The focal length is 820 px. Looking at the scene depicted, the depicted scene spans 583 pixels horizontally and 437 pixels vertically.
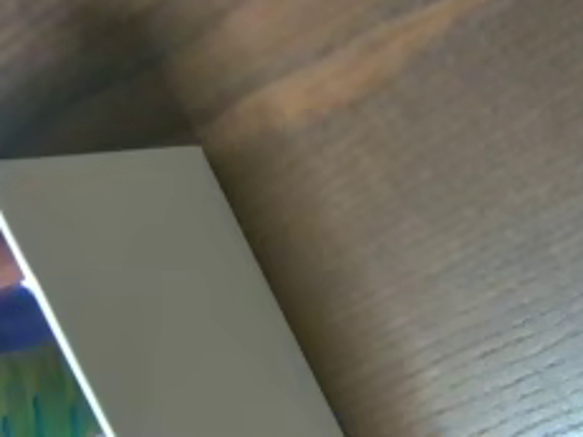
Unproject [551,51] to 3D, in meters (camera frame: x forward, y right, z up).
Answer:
(0.235, 0.077, 0.050)

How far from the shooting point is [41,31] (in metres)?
0.323

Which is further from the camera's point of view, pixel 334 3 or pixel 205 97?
pixel 205 97

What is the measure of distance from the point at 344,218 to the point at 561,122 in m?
0.079

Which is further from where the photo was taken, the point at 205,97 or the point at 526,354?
the point at 205,97

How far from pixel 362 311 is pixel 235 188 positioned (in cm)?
6.1

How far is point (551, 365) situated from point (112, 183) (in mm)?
142

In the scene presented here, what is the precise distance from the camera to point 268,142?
0.285m

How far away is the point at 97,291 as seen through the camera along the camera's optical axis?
22.7 centimetres

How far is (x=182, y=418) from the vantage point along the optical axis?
0.229 m

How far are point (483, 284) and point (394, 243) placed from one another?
32 mm

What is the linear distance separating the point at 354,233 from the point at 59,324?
9.9 centimetres

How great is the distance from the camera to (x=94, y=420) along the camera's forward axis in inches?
10.89

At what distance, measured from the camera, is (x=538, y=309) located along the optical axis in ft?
0.809

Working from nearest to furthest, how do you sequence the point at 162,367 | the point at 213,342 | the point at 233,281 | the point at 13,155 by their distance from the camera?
the point at 162,367 → the point at 213,342 → the point at 233,281 → the point at 13,155

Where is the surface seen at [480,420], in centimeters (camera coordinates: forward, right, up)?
(26.0, 6.2, -6.6)

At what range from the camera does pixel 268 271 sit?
11.46 inches

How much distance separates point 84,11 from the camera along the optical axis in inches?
12.33

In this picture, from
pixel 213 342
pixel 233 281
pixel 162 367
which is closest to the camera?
pixel 162 367

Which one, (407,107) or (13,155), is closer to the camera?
(407,107)

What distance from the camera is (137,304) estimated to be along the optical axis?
23.6 cm

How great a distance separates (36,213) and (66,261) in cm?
1.4

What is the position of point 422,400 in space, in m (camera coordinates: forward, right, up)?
(0.269, 0.044, -0.061)
